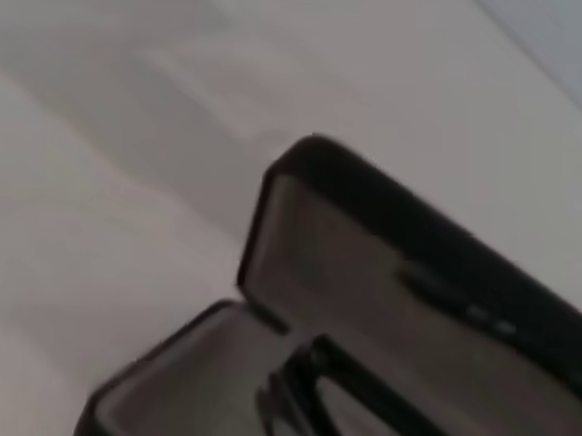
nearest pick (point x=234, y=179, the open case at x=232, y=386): open case at x=232, y=386
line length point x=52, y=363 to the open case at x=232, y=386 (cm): 4.5
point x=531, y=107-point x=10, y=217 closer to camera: point x=10, y=217
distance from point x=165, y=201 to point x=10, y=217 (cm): 5.3
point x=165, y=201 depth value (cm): 29.3
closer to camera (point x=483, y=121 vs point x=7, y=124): point x=7, y=124
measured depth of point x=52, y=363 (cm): 22.6
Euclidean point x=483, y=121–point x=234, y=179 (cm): 18.1
